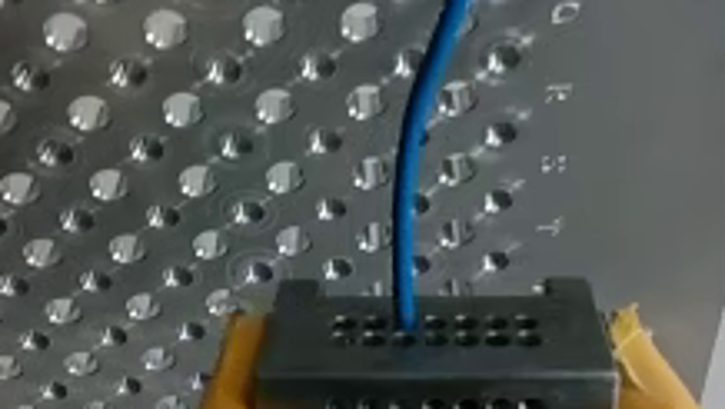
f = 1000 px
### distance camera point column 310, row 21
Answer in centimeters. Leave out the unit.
20.8

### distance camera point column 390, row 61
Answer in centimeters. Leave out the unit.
21.4

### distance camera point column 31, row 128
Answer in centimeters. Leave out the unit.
22.5

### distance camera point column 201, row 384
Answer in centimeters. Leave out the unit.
27.9

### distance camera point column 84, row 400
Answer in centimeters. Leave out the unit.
28.4

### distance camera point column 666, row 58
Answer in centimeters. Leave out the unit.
21.4

